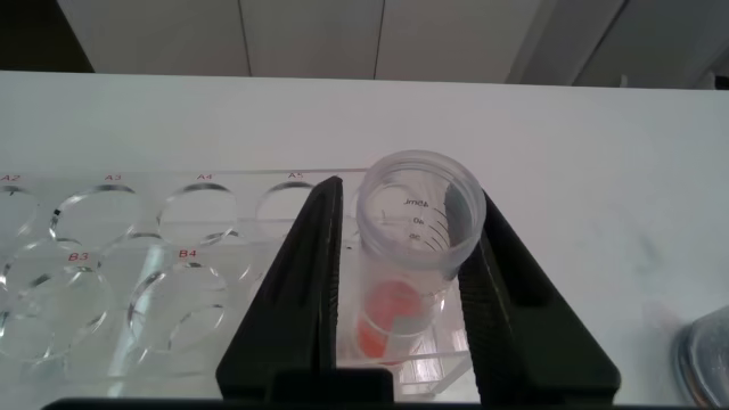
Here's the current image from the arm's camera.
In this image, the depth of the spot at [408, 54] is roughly one hundred seven centimetres.
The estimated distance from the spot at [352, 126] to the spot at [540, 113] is sixteen centimetres.
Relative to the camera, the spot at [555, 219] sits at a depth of twenty-four centimetres.
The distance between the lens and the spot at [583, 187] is twenty-five centimetres.
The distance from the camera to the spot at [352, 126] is twenty-seven centimetres.
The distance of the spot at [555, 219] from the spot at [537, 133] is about eight centimetres.
